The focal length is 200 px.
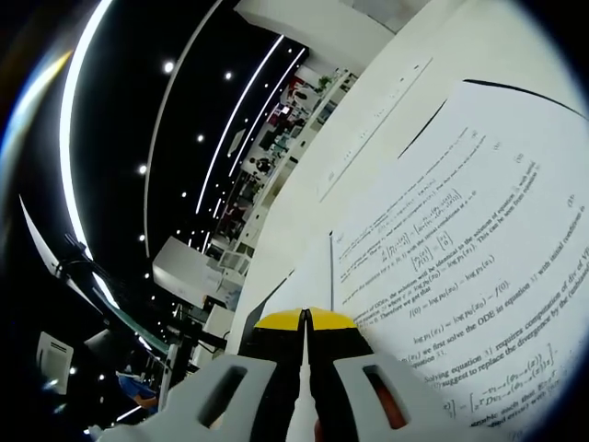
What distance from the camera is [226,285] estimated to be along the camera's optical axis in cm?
371.7

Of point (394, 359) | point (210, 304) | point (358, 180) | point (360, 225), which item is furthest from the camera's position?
point (210, 304)

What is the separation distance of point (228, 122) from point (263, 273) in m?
4.853

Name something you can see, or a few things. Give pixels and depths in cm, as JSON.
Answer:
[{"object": "printed page", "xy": [460, 231], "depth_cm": 7.6}]

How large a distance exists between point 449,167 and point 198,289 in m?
4.442

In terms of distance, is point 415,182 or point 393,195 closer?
point 415,182

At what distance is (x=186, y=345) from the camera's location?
0.331m

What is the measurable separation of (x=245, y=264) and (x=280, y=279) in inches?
116.28

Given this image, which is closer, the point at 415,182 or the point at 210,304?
the point at 415,182

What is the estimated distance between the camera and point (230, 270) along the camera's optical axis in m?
3.161

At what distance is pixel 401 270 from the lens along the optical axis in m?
0.104

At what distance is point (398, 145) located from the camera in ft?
0.596

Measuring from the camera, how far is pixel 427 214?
0.104m

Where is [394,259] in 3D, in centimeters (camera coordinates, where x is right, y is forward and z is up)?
(5.9, 11.4, -2.2)

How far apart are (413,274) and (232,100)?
16.526 ft

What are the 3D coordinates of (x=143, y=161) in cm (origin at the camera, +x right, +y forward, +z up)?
(-245.7, 214.2, 98.8)

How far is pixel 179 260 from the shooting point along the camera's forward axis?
12.650 feet

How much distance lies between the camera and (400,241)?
0.381ft
